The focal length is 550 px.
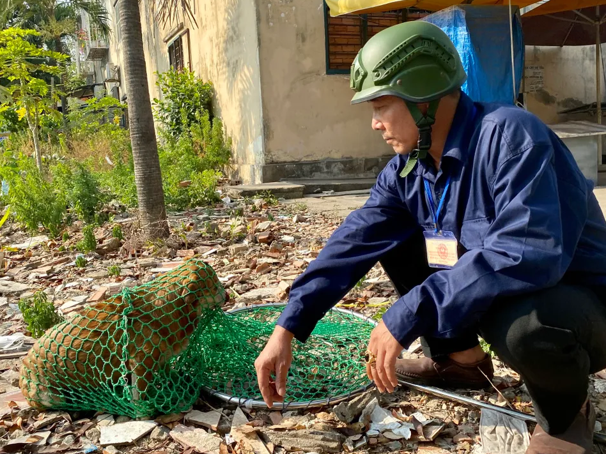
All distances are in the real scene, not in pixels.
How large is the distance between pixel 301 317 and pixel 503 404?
997 millimetres

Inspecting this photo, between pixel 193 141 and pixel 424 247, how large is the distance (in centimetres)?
771

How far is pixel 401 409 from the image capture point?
7.53 ft

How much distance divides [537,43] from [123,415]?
8713 millimetres

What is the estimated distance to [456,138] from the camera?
1.80 meters

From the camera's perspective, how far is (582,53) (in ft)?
31.5

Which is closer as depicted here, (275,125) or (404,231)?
(404,231)

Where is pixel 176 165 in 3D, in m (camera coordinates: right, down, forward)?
(-1.86, -0.90, 8.10)

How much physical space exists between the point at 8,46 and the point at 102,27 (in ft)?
55.1

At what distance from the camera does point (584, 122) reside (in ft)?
25.1

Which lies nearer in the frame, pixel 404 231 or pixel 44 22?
pixel 404 231

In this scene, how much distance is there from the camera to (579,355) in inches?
65.4

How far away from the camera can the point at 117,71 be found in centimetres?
2051

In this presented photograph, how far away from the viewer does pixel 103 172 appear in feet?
29.8

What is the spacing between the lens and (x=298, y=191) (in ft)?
25.0

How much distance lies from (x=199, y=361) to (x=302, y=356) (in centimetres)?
55

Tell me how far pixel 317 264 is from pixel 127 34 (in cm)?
367

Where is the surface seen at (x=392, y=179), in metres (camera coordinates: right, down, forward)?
(0.34, -0.18, 2.10)

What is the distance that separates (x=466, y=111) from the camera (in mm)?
1835

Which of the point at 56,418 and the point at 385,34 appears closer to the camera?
the point at 385,34

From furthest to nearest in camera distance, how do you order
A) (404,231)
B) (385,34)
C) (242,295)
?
(242,295)
(404,231)
(385,34)

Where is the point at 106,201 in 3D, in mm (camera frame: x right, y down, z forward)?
(-2201, -287, 6167)

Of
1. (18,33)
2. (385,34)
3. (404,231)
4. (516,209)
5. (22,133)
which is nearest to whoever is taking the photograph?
(516,209)
